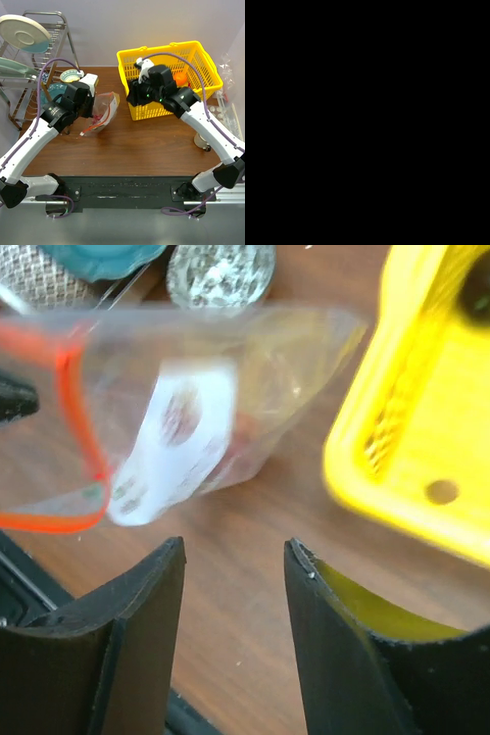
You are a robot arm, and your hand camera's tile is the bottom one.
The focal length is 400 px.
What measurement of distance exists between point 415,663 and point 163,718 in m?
0.086

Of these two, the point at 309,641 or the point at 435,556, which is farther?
the point at 435,556

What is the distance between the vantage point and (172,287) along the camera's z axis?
42.5 centimetres

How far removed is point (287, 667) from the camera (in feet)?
1.340

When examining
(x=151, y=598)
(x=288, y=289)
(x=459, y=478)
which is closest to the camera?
(x=151, y=598)

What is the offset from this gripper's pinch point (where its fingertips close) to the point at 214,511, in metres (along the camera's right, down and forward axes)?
(-0.029, 0.004, 0.295)

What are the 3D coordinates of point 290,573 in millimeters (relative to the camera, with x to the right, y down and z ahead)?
(15, 27, 129)

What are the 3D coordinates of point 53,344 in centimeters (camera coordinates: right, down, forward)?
(-7.6, -5.8, 15.7)

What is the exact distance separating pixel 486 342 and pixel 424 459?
13.0cm

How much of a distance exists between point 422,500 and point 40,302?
0.428 metres

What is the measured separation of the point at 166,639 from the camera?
4.39 inches

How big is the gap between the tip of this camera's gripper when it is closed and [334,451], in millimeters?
70

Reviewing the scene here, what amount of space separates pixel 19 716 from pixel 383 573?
1.292ft

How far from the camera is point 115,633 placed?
2.65 inches

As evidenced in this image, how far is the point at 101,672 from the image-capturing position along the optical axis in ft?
0.195

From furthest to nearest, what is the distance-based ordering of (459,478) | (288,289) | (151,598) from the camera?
(288,289), (459,478), (151,598)

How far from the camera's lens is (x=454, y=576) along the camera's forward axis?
0.384m

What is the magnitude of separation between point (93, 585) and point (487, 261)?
511mm

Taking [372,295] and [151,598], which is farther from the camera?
[372,295]

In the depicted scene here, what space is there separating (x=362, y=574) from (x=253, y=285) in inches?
13.14

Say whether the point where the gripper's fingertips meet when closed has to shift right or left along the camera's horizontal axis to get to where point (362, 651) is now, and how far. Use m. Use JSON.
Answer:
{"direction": "right", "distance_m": 0.022}

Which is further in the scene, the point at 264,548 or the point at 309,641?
the point at 264,548

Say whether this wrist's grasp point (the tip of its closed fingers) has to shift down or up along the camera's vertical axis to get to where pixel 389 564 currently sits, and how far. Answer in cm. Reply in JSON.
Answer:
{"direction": "down", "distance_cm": 5.3}

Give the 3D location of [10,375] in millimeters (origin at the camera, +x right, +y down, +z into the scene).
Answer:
(-118, -58, 198)

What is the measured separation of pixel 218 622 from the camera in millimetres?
429

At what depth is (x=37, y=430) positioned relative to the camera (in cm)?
50.7

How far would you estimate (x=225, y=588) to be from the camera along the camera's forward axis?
0.431m
